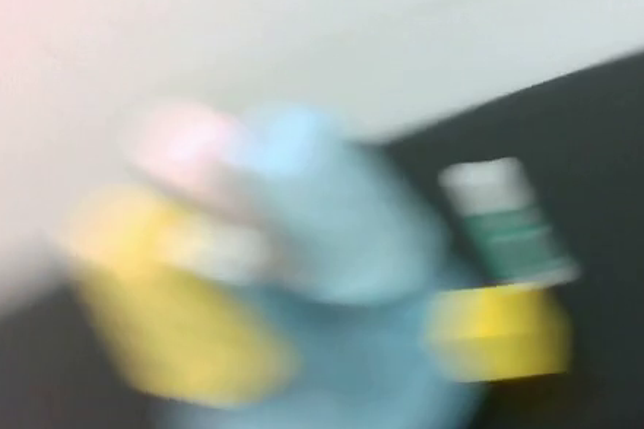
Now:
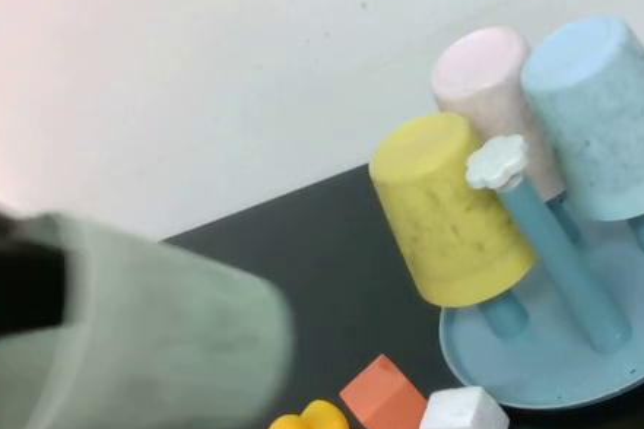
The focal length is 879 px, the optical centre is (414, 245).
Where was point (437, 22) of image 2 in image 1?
[172, 96]
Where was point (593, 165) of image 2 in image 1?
[314, 248]
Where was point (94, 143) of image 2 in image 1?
out of view
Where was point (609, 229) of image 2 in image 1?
[340, 308]
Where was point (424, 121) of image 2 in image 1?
[140, 202]
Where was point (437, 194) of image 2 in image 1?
[150, 279]
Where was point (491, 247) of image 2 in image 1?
[211, 332]
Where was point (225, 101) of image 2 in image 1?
out of view
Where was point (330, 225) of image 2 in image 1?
[53, 305]
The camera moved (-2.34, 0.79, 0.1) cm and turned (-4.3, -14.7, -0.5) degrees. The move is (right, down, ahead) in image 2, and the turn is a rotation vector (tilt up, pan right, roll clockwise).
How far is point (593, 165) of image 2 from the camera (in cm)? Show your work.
Same point in image 1: (314, 248)
Lens distortion: small
With the camera's turn undone = (314, 248) rotated by (4.3, 14.7, 0.5) degrees = (541, 182)
Shift in x = 541 - 593 = -52 px
Pixels from centre = 541 - 414 = 127 px
Depth = (focal length × move right - pixels from centre × move ahead) / shift = (879 × (-2.34) - 127 × 0.1) / (-52) = (-2056.86 - 12.7) / (-52) = -2069.56 / (-52) = 39.8 cm
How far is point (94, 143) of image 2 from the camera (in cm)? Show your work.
Same point in image 1: out of view, so can't triangulate
Depth by eye ≈ 79.3 cm
